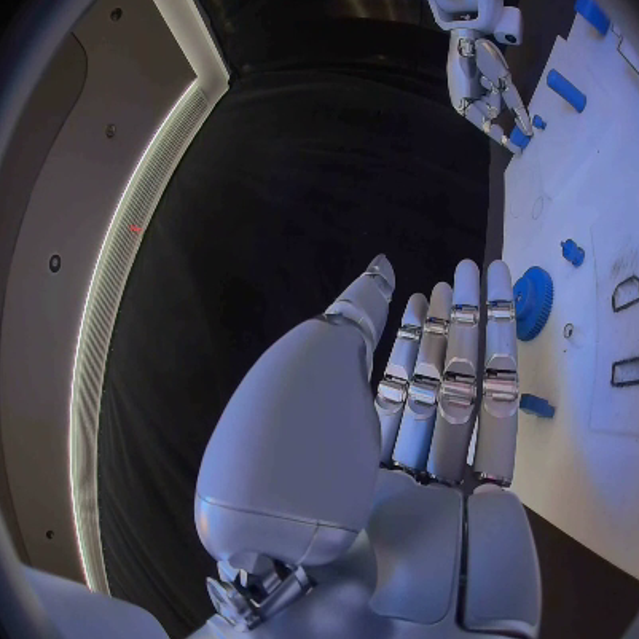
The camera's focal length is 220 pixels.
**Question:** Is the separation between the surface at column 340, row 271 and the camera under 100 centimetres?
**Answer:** yep

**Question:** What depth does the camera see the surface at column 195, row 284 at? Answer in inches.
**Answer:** 30.6 inches

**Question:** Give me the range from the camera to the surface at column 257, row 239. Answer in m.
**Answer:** 0.719 metres

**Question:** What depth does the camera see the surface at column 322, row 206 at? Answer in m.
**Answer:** 0.665 metres

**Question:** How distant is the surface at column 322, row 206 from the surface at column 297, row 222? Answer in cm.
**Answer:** 9.1 centimetres

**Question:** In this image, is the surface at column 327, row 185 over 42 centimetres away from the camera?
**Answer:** yep

